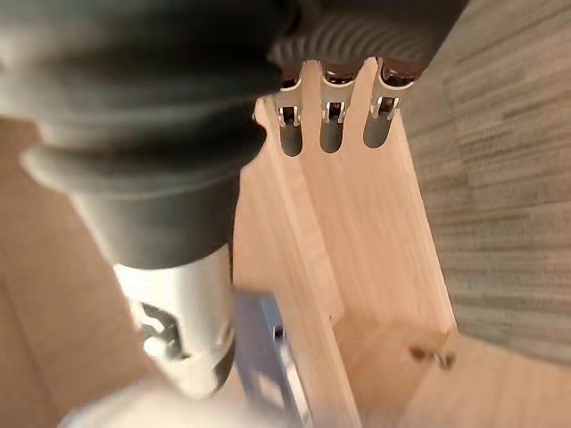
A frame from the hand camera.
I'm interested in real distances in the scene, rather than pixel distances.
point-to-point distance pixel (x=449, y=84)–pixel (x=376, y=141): 71.6 cm
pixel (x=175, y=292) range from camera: 7.9 cm
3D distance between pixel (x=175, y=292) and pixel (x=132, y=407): 7.8 cm
